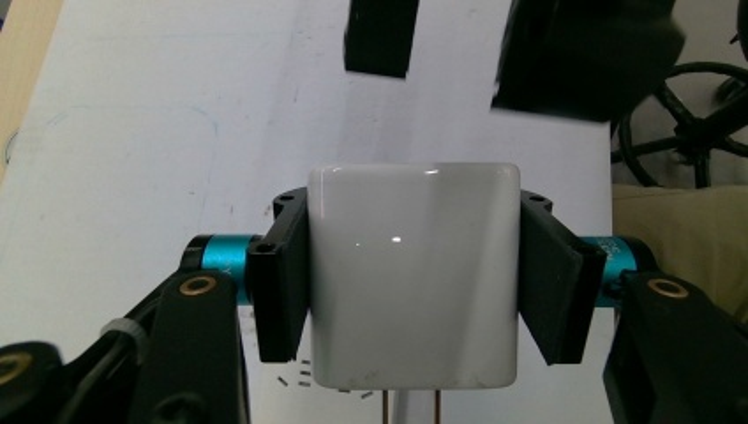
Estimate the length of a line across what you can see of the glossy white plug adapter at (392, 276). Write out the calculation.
Real size ≈ 4.0 cm
Edge pixels: (313, 276), (516, 276)
Size in the image = 516 - 313 = 203 px
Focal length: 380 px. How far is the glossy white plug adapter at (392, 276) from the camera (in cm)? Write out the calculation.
Distance = focal length * real size / size in the image = 380 * 4.0 / 203 = 7.5 cm
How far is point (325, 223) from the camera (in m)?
0.074
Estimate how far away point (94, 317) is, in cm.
29.8
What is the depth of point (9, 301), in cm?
31.4
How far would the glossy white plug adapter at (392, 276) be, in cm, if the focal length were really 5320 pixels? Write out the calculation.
Distance = focal length * real size / size in the image = 5320 * 4.0 / 203 = 104.8 cm
